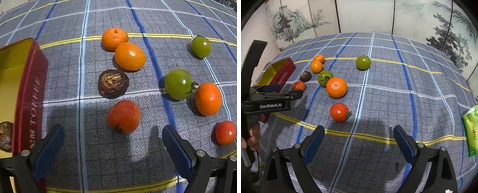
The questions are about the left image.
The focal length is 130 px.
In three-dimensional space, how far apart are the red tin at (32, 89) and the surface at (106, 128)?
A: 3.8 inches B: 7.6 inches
A
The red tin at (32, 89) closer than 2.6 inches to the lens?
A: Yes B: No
B
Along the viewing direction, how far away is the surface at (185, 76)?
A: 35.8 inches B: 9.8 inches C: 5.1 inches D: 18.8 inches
C
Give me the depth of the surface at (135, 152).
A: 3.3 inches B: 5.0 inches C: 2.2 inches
B
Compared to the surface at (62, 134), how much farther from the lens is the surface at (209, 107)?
0.8 inches
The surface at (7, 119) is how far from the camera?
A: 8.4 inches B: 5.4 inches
B
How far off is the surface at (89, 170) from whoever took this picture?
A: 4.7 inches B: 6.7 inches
A
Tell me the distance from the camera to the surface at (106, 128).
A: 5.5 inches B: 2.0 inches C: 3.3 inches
A
